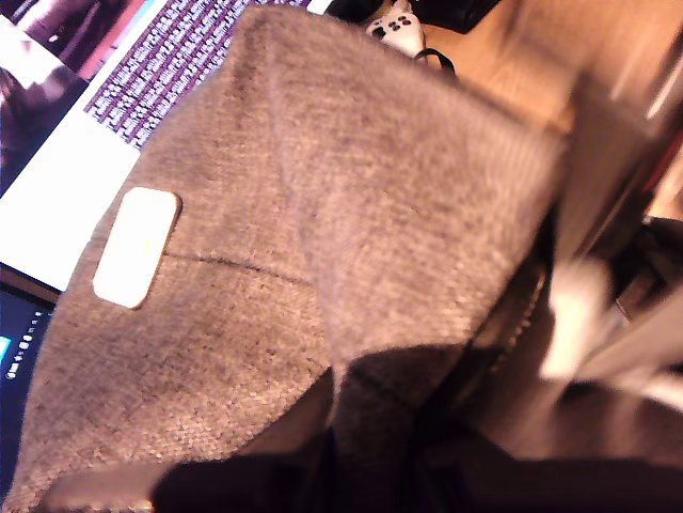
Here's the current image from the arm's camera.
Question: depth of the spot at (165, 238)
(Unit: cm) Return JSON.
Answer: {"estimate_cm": 14.8}

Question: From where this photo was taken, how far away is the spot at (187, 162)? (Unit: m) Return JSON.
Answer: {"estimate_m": 0.148}

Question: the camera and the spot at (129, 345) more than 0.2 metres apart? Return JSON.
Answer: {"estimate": false}

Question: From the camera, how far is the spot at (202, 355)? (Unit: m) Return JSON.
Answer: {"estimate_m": 0.128}

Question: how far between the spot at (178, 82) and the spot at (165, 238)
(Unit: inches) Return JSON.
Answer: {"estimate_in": 16.0}

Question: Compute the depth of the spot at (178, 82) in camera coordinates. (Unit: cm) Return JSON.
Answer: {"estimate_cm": 49.6}

